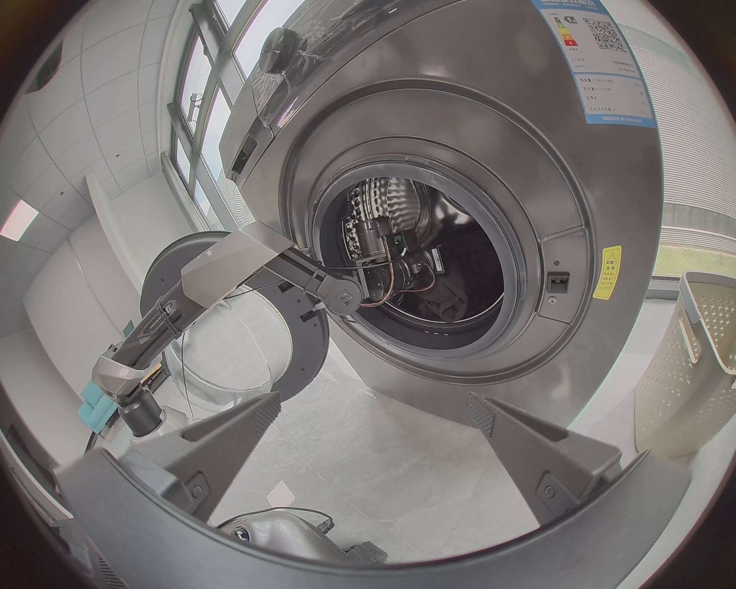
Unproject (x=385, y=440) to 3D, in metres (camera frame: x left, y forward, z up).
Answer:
(-0.050, 0.499, -0.423)

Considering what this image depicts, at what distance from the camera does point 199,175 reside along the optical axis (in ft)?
5.599

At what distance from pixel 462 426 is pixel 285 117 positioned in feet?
2.348

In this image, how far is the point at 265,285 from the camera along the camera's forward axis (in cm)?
34.5

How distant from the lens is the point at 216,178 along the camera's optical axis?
1687 millimetres

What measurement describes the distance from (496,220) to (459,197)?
0.038 m

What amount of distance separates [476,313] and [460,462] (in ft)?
1.268

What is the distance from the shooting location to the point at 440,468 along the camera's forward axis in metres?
0.377

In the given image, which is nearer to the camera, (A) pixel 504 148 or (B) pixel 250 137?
(A) pixel 504 148

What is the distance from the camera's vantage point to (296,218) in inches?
11.93

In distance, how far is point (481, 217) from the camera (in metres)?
0.155

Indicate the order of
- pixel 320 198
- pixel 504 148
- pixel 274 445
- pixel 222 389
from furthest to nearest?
pixel 274 445 > pixel 222 389 > pixel 320 198 > pixel 504 148

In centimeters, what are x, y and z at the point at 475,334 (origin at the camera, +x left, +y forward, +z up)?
(-15.9, 27.3, -5.9)

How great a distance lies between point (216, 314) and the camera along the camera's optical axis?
1.085 feet

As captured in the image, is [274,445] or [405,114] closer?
[405,114]

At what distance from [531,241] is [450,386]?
1.026 ft

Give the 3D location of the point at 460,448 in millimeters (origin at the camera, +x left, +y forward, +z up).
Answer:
(-234, 400, -390)

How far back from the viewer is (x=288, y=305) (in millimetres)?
370

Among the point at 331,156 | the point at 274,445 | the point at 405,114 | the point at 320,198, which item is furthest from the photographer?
the point at 274,445

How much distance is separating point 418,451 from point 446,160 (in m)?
0.610

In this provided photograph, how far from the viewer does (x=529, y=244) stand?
14.4 cm

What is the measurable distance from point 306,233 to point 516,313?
320 mm

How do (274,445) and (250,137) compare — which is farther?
(274,445)
